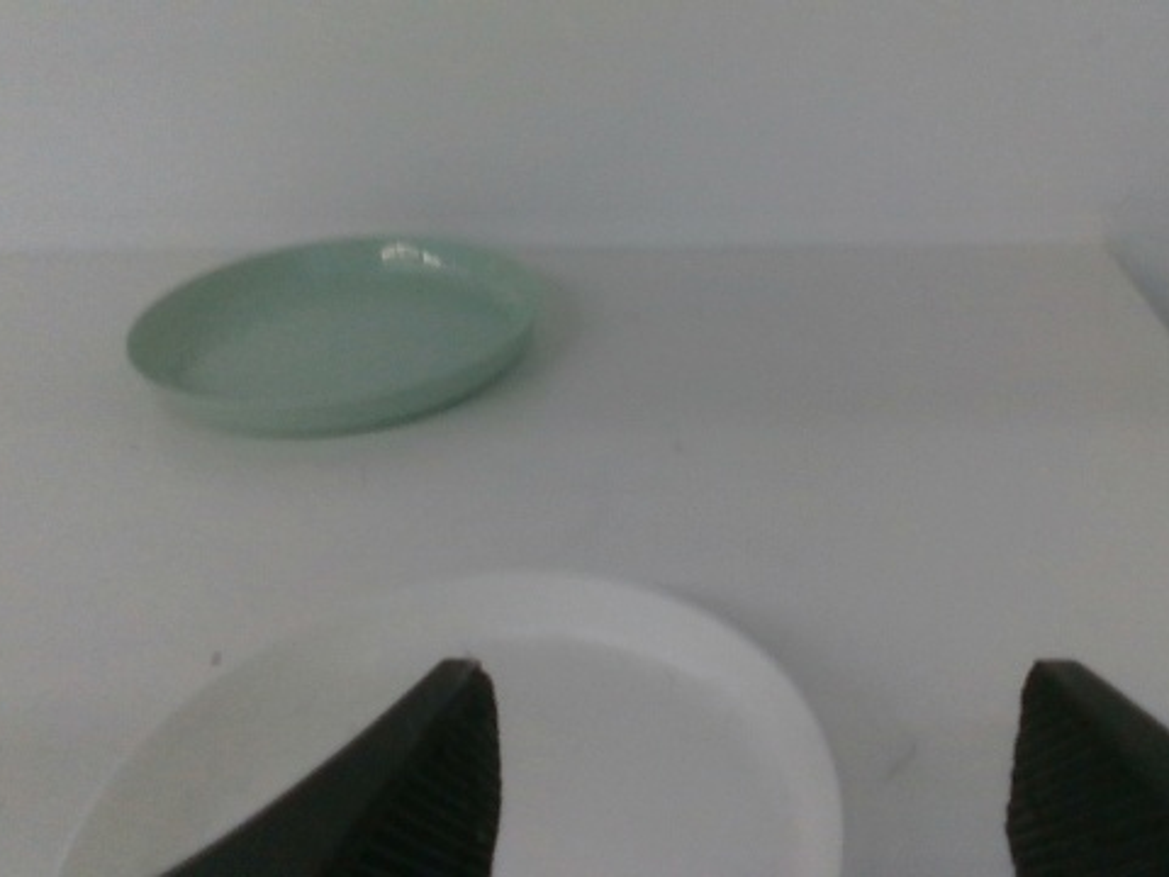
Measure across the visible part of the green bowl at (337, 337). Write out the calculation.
Physical size ≈ 18.2 cm
Edges: (131, 362), (537, 311)
Size in pixels = √((537 − 131)² + (362 − 311)²) = 409 px
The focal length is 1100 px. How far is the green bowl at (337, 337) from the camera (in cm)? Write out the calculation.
Depth = focal length × physical size / size in pixels = 1100 × 18.2 / 409 = 48.9 cm
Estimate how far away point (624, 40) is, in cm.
56.3
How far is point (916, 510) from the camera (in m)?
0.40
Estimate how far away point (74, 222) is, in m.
0.63
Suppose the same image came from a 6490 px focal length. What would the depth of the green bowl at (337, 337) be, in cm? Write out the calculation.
Depth = focal length × physical size / size in pixels = 6490 × 18.2 / 409 = 288.8 cm
